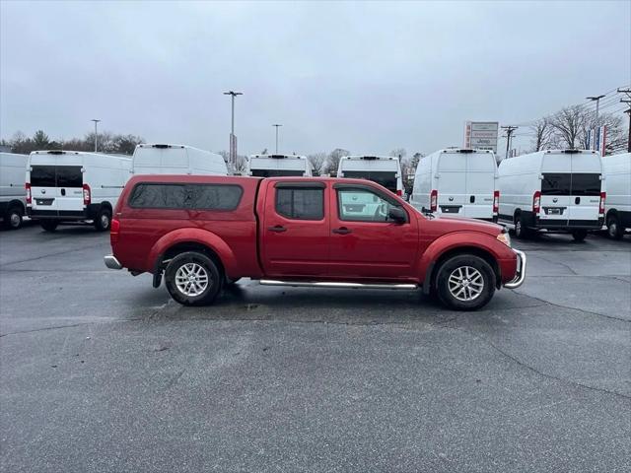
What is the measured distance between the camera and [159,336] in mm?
5227

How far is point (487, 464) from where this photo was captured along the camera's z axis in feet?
9.45

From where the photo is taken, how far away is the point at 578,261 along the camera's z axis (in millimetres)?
11000

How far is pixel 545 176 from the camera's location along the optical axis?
13617 mm

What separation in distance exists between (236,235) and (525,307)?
4.16 m

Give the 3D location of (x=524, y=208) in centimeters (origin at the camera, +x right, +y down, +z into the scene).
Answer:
(658, -89, 1471)

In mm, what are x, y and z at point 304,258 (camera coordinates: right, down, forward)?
(-155, 304, 6379)

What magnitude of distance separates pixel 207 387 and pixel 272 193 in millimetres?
3205

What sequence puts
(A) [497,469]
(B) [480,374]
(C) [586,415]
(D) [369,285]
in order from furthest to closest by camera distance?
(D) [369,285] → (B) [480,374] → (C) [586,415] → (A) [497,469]

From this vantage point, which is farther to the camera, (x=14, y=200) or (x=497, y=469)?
(x=14, y=200)

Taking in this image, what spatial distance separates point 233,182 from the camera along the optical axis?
6.56 m

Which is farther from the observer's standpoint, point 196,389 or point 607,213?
point 607,213

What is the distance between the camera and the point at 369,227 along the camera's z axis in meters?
6.27

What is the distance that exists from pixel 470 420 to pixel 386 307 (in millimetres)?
3097

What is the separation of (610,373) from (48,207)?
16.2 meters

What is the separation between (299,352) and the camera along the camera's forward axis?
4723 mm

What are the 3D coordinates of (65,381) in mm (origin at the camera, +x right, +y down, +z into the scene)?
(-2183, 1270, 4070)

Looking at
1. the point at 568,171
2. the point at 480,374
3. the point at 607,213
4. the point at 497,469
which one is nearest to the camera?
the point at 497,469

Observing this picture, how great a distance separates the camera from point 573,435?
3195 mm

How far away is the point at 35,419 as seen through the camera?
344 cm

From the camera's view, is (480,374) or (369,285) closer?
(480,374)

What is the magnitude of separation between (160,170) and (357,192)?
10.0 m

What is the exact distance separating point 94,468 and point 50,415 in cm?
92
